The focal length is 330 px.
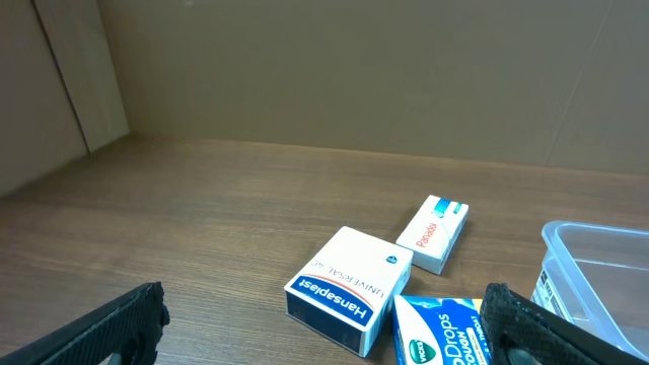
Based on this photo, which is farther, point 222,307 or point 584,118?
point 584,118

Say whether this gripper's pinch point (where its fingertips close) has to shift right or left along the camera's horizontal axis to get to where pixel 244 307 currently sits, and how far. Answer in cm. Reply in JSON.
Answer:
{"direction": "left", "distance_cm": 7.4}

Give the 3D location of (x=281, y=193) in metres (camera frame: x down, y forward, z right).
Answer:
(0.014, 0.486, -0.066)

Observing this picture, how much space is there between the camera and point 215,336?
27.8cm

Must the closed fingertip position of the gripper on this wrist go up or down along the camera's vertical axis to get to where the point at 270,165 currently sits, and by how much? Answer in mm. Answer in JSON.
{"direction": "up", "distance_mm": 64}

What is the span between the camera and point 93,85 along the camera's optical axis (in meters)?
0.589

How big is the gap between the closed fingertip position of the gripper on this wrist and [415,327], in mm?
191

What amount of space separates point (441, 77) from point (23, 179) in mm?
669

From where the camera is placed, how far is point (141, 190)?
0.490 meters

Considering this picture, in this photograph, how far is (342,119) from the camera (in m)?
0.597

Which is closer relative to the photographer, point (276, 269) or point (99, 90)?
point (276, 269)

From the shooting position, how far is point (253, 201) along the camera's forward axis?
1.527 feet

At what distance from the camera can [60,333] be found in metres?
0.064

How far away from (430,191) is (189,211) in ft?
1.141

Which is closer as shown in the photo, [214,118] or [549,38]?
[549,38]

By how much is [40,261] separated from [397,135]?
1.736 ft

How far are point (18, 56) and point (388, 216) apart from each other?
57.1 centimetres

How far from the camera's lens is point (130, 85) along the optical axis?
639 mm

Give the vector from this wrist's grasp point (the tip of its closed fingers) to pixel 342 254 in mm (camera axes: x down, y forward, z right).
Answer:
(35, 221, 17)

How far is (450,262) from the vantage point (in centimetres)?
36.3

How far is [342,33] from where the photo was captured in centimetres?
52.6

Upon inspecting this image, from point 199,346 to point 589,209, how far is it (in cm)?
52.3

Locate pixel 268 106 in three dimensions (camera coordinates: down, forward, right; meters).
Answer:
(-0.142, 0.610, -0.107)

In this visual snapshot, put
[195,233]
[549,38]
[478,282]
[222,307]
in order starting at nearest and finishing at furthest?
[222,307]
[478,282]
[195,233]
[549,38]

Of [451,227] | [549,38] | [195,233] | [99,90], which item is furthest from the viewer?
[99,90]

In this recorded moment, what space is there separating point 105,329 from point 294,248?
312 millimetres

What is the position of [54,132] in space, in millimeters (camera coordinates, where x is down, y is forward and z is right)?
(-84, 532, -444)
